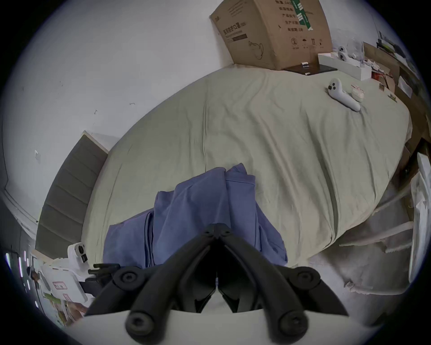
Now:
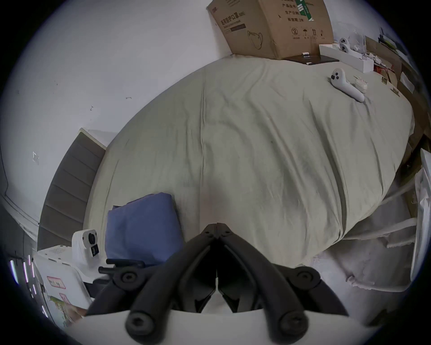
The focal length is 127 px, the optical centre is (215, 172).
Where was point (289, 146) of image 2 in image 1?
[285, 156]
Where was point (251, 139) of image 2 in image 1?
[249, 149]
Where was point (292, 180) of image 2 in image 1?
[287, 188]
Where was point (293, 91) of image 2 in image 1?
[290, 102]
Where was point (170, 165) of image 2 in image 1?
[174, 172]
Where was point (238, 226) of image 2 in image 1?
hidden
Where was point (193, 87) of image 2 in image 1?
[196, 96]
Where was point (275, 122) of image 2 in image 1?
[273, 133]
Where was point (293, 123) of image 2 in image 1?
[290, 134]
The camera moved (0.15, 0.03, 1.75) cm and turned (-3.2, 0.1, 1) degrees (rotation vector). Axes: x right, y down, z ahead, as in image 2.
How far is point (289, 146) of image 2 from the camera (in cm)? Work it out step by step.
Match in image 1: (285, 156)
Lens distortion: too large to triangulate
Depth by eye ≈ 18.1 cm
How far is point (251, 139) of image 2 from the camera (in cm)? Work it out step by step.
Match in image 1: (249, 149)
Lens distortion: small
Without the rotation = (249, 149) rotated by (3.2, -0.1, -1) degrees = (249, 141)
Shift in x = 249 - 251 = -2 px, too small to triangulate
Depth by eye ≈ 22.0 cm
